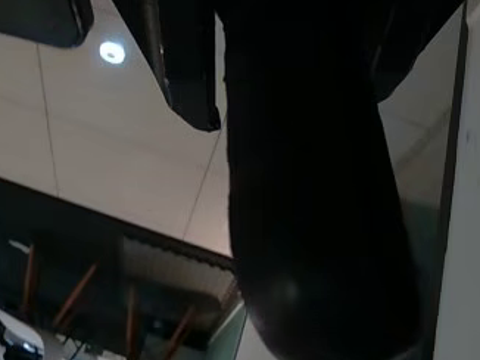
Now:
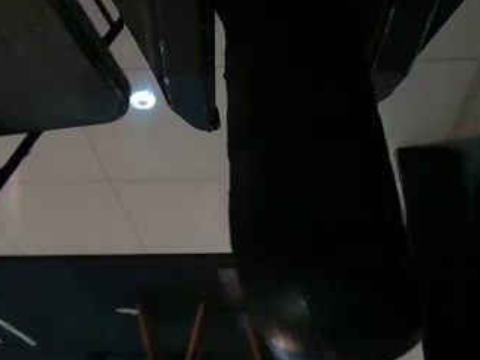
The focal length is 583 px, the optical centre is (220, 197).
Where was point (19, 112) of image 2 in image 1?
out of view
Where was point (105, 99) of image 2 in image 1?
[64, 23]
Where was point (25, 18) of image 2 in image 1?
out of view
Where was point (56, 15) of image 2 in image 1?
out of view
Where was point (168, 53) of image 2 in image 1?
on the gripper
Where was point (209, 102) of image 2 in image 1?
on the gripper
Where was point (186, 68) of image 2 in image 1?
on the gripper
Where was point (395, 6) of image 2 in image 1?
on the gripper
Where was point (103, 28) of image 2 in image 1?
out of view
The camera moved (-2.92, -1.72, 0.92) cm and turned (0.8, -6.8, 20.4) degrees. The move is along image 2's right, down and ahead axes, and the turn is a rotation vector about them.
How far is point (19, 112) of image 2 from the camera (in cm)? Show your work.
Match in image 1: out of view, so can't triangulate
Depth by eye ≈ 93.6 cm
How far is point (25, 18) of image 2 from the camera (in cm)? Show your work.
Match in image 1: out of view, so can't triangulate
Depth by eye ≈ 75.5 cm
